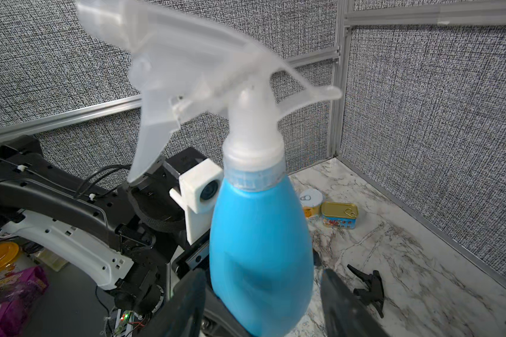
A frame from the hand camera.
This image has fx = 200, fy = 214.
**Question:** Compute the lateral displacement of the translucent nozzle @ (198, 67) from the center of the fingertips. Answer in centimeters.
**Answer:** Roughly 2.5 centimeters left for the translucent nozzle @ (198, 67).

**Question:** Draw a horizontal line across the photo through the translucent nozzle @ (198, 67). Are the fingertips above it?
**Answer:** No.

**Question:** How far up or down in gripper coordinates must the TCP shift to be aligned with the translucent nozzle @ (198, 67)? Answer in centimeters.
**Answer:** In the gripper's own frame, the vertical correction needed to align with the translucent nozzle @ (198, 67) is 8.6 centimeters up.

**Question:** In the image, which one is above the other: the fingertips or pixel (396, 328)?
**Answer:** In the image, the fingertips are above pixel (396, 328).

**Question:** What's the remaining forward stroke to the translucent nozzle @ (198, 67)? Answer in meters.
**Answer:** 0.018 meters or so.

